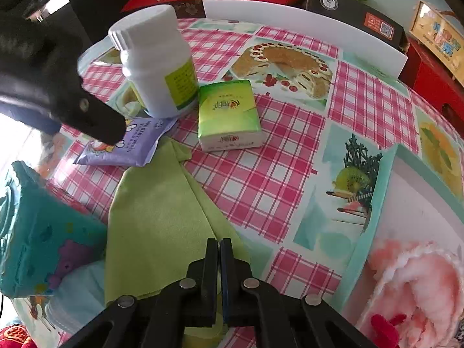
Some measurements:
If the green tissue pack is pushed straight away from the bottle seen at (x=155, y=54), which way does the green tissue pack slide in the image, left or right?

right

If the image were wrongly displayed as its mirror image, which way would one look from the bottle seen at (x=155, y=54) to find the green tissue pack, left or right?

left

